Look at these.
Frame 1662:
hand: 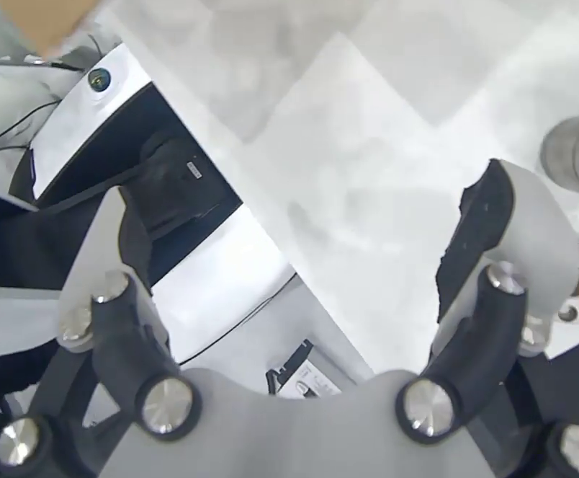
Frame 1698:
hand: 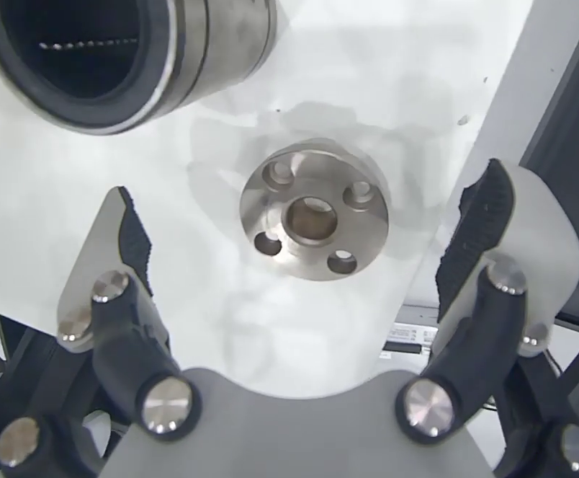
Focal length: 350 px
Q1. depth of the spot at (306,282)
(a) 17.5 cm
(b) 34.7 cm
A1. a

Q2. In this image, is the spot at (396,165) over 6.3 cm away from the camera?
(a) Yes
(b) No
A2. a

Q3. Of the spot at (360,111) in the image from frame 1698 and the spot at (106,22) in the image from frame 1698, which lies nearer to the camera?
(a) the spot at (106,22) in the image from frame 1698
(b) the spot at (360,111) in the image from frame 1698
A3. a

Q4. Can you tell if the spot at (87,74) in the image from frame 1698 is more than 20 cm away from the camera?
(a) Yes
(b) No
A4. b

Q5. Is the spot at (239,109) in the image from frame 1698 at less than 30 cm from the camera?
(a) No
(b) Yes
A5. b

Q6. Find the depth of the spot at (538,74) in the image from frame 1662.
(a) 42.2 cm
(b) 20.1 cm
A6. b

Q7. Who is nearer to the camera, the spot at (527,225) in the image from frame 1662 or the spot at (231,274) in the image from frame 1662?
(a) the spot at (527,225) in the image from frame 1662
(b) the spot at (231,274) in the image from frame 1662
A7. a

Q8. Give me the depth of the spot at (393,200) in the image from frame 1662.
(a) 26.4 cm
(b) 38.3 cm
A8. a

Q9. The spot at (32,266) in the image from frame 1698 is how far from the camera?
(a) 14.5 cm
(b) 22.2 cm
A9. b

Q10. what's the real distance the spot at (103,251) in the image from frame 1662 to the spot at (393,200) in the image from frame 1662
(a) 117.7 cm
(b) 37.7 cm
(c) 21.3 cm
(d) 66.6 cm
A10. c

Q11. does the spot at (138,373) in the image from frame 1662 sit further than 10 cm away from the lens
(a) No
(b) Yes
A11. a

